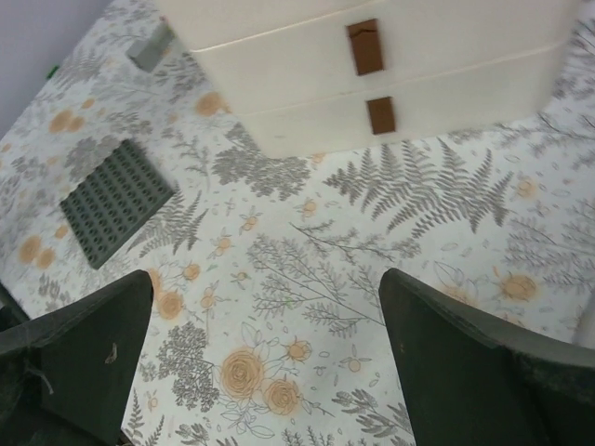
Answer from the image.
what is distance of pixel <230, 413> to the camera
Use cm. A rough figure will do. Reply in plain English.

Pixel <230, 413> lies at roughly 33 centimetres from the camera.

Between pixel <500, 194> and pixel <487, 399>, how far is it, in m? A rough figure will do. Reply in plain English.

The 3D distance between pixel <487, 399> and pixel <500, 194> comes to 0.29 metres.

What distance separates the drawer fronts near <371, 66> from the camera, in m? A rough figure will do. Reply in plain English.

Along the camera's viewing axis, the drawer fronts near <371, 66> is 0.29 metres out.

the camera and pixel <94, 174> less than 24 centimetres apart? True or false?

false

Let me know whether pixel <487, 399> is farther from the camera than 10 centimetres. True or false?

false

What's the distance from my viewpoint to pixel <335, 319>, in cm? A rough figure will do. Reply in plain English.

Along the camera's viewing axis, pixel <335, 319> is 34 centimetres out.

